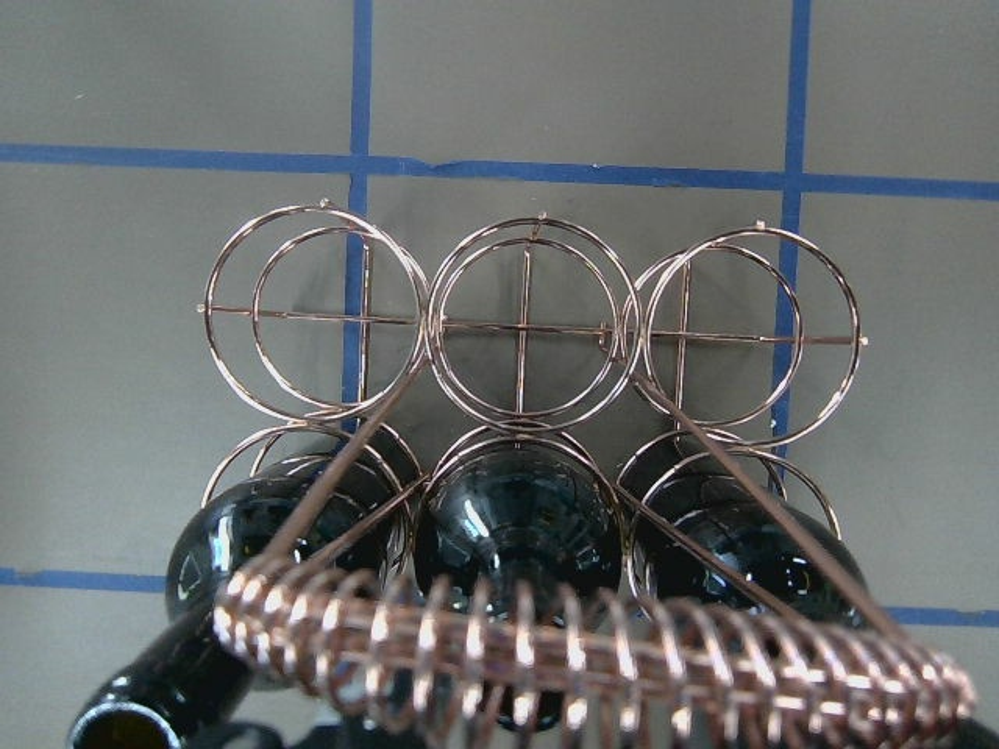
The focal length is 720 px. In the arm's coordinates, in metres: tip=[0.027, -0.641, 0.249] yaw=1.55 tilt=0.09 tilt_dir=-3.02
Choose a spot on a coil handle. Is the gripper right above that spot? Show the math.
Coil handle: at (595, 656)
Going straight down, the gripper lands at: (557, 640)
Error right in the image ≈ 0.004 m
Error up in the image ≈ 0.014 m (as if seen from straight overhead; perspective puts the point's pixel below the landing spot)
Image right, in the arm's axes = (cos(yaw), sin(yaw)) = (cos(1.55), sin(1.55)) = (0.021, 1.000)
Image up, in the arm's axes = (-sin(yaw), cos(yaw)) = (-1.000, 0.021)
Move = error right × image right + error up × image up = 0.004 × (0.021, 1.000) + 0.014 × (-1.000, 0.021) = (-0.014, 0.004) m
Goal = tip + move = (0.027, -0.641) + (-0.014, 0.004) = (0.013, -0.637) m
Length of the move = √((-0.014)² + 0.004²) = 0.015 m
Lined up (within 0.02 m)? 0.015 < 0.02, so yes
